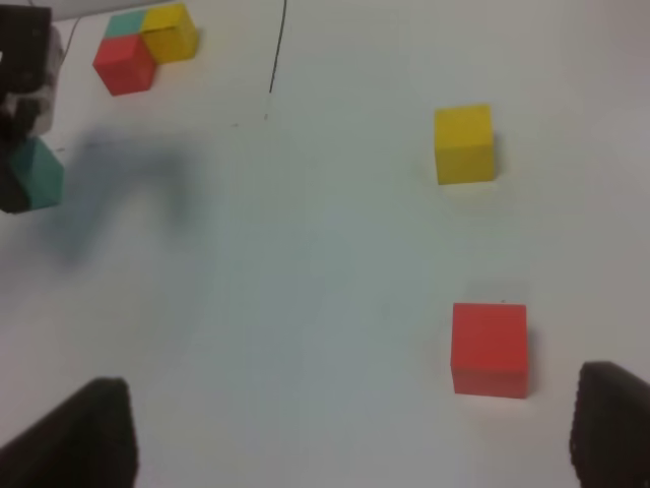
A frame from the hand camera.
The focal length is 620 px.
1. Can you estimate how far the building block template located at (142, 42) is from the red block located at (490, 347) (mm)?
411 mm or so.
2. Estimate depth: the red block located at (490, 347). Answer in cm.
Roughly 31.3 cm.
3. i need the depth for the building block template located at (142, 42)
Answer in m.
It's roughly 0.550 m from the lens.
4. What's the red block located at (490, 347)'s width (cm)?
About 3.7 cm.
